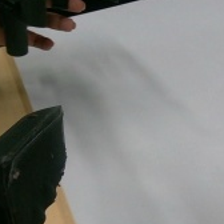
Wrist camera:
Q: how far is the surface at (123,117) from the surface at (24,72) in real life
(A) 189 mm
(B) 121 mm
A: A
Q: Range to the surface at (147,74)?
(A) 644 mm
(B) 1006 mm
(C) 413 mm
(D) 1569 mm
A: C
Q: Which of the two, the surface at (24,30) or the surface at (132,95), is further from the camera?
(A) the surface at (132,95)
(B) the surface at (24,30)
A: A
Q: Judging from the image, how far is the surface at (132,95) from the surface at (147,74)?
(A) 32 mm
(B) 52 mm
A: B
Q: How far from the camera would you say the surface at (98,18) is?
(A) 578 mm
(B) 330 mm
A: A
